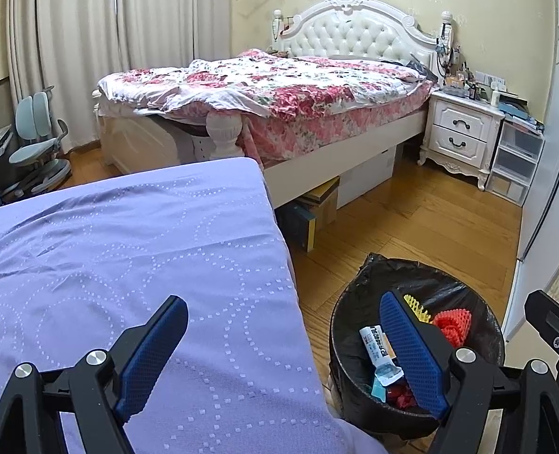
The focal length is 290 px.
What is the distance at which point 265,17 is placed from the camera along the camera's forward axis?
8.840 ft

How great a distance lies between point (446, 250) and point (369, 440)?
115.7cm

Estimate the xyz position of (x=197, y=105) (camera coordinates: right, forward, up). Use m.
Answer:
(-0.204, 0.654, 0.300)

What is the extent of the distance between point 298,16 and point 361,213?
7.493 ft

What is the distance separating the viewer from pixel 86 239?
1.073 feet

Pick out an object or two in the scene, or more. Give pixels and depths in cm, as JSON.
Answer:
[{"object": "purple-covered table", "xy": [90, 263], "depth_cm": 29.0}, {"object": "floral cover", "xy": [270, 93], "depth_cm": 81.0}, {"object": "black-lined trash bin", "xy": [350, 319], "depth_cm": 41.1}, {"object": "desk chair", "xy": [38, 145], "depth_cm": 163.4}, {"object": "white nightstand", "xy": [463, 131], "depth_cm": 154.6}]

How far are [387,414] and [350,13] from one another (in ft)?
9.167

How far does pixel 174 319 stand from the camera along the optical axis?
0.343ft

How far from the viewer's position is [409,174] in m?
1.770

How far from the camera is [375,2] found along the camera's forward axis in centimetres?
179.1

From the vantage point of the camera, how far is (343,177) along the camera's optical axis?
51.66 inches

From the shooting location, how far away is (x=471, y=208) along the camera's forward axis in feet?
4.759

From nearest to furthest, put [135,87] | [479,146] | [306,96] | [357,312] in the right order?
1. [357,312]
2. [306,96]
3. [135,87]
4. [479,146]

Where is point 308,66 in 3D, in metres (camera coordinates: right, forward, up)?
(0.179, 1.579, 0.985)

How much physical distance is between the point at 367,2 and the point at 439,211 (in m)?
1.887

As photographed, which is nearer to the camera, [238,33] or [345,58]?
[345,58]

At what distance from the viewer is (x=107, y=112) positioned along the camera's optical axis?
59.14 inches
